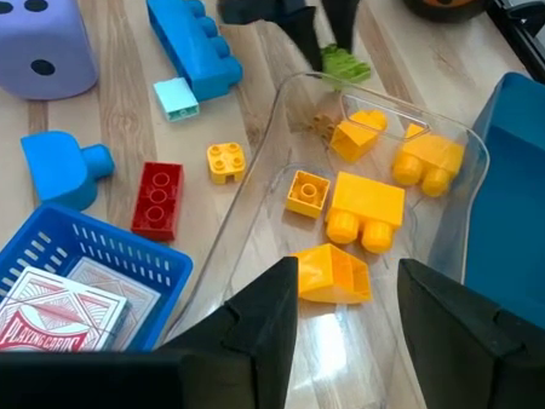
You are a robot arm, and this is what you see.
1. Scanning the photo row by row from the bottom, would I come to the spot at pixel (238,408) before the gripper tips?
Yes.
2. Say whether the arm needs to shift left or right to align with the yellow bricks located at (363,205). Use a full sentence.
Measured against the claw, the yellow bricks located at (363,205) lies right.
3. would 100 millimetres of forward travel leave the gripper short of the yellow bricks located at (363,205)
Yes.
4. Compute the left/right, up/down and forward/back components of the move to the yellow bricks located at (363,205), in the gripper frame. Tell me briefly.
Shift 33 millimetres right, 62 millimetres down and 227 millimetres forward.
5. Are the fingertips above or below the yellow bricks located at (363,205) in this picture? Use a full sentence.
The fingertips appear below the yellow bricks located at (363,205) in the picture.
